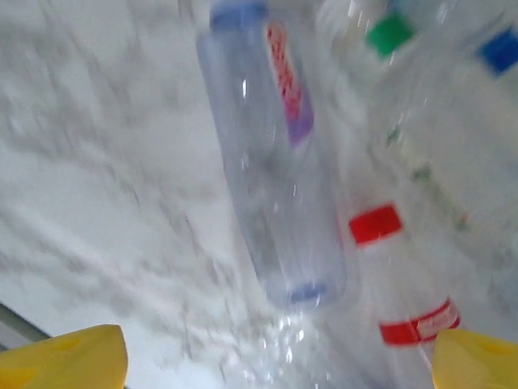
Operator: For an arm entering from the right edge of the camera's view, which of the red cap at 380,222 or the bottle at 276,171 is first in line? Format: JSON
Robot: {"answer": "the red cap"}
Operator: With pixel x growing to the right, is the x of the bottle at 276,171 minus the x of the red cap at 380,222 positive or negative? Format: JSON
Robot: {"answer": "negative"}
